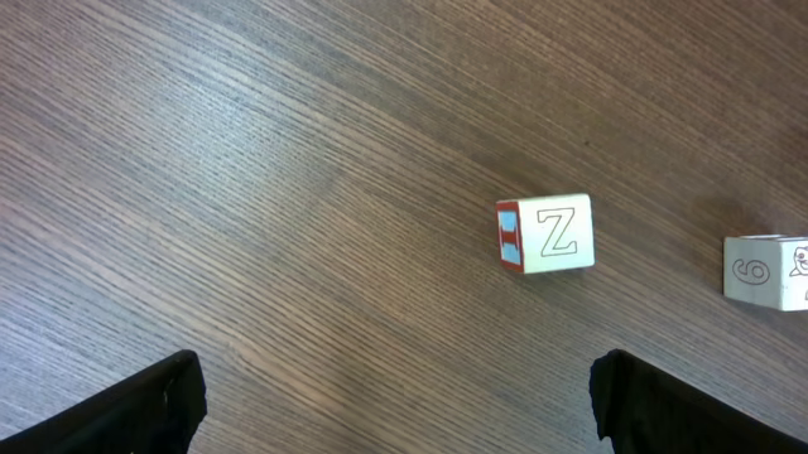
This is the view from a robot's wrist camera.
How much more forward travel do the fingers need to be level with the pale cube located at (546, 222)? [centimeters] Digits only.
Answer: 7.7
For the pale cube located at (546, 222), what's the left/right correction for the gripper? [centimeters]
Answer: 5.7 to the right
